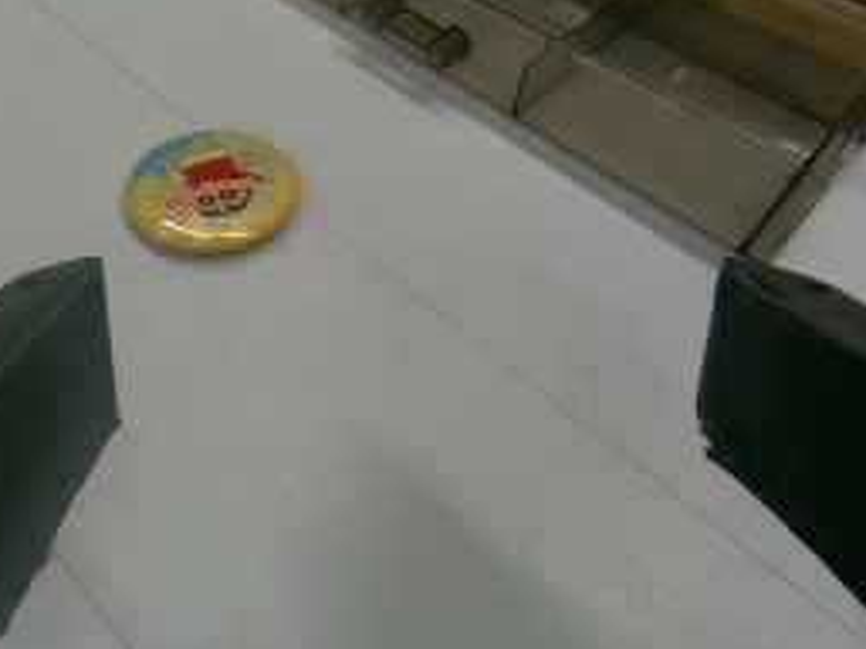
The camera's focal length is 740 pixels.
[INFO] object width the round domed badge: 4.3 cm
[INFO] viewer distance to the round domed badge: 18.6 cm
